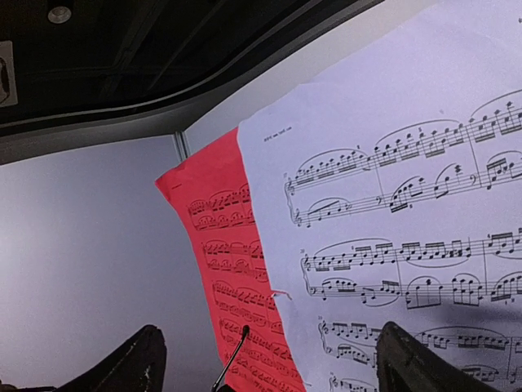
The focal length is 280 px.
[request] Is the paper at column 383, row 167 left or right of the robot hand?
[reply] Right.
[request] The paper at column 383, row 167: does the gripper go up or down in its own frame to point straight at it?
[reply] Up.
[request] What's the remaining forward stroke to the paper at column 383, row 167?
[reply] Approximately 0.060 metres.
